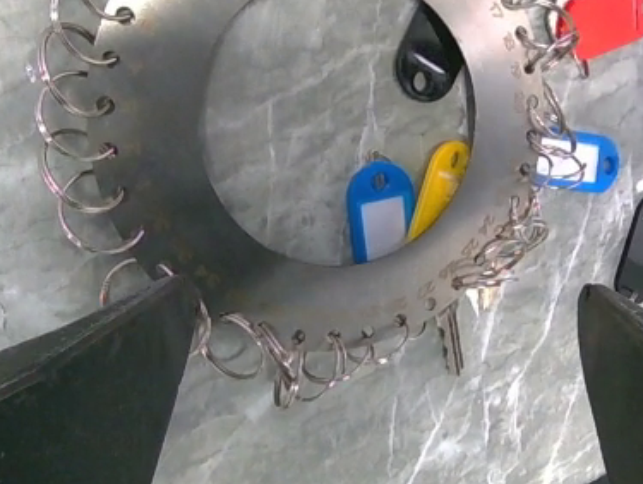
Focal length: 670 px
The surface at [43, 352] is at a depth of 11cm.
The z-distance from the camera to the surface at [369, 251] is 22cm.
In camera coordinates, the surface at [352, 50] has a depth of 20cm.
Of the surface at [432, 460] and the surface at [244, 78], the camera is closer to the surface at [244, 78].
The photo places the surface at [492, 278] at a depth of 24cm.
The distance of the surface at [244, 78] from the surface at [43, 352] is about 11cm.
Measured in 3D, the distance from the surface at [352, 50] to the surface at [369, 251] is 6cm.
